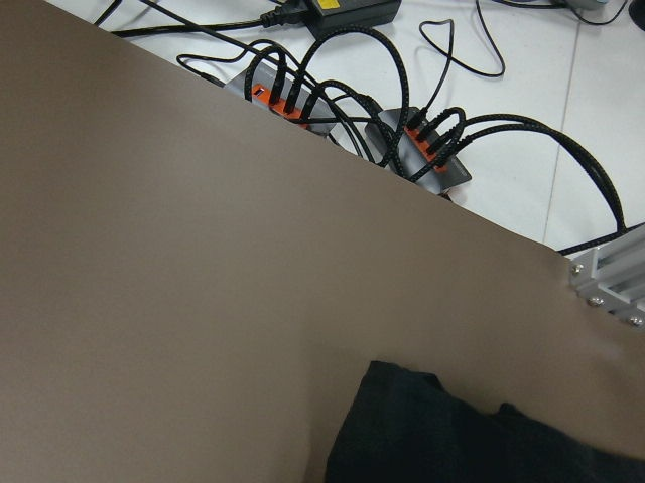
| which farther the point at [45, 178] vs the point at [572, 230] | point at [572, 230] |
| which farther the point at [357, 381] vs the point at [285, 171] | point at [285, 171] |
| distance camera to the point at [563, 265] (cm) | 35.1 |
